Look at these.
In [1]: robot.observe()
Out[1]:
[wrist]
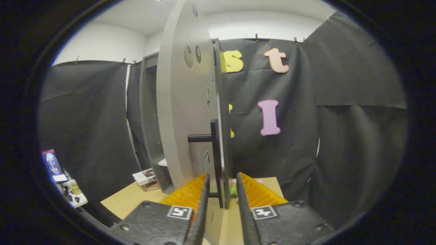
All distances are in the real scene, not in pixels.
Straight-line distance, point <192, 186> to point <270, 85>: 981 millimeters.
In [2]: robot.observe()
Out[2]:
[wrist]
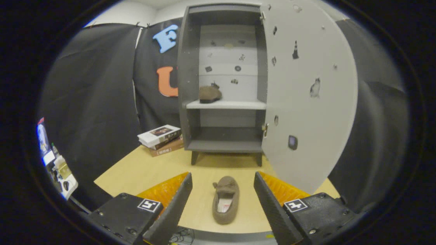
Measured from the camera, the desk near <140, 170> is 511 millimeters away.
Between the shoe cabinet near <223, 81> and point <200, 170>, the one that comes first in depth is point <200, 170>.
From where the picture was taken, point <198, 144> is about 587 millimeters away.
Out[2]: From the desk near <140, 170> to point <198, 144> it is 368 millimeters.
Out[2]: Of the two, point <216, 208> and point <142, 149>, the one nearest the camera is point <216, 208>.
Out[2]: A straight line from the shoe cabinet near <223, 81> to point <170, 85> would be 506 millimeters long.
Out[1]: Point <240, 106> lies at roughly 961 millimeters from the camera.
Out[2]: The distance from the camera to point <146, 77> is 934 millimeters.
